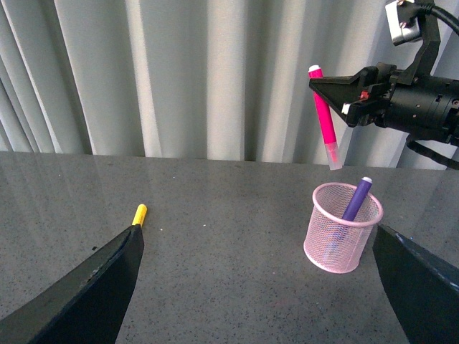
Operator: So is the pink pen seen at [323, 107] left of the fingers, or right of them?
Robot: Right
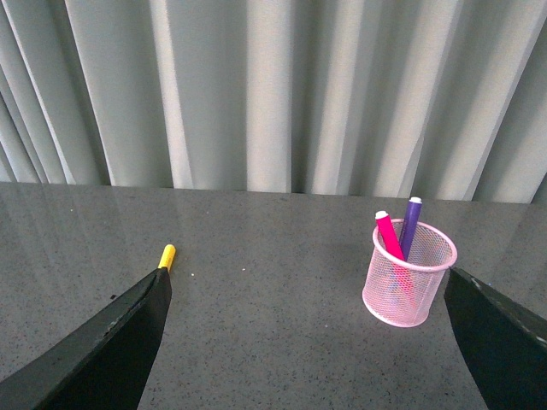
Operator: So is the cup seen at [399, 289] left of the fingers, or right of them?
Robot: Right
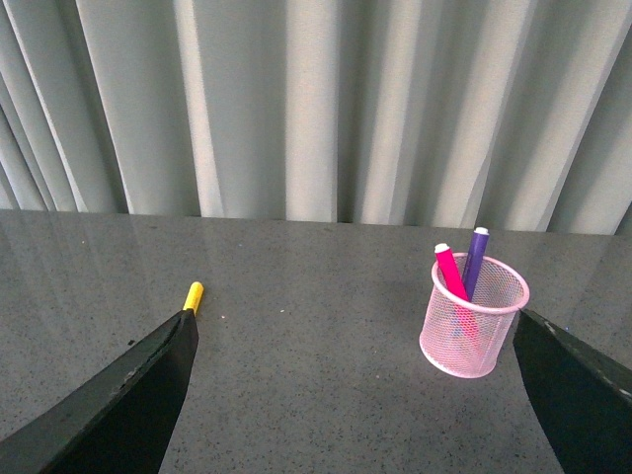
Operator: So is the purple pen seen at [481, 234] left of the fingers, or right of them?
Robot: Right
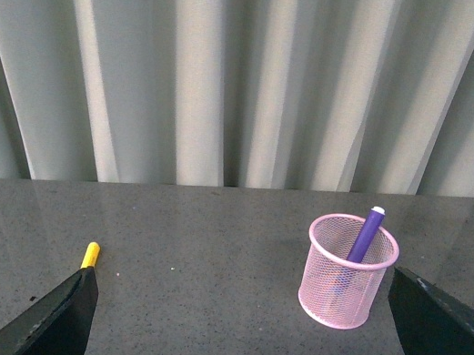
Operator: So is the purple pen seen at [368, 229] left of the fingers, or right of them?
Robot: Right
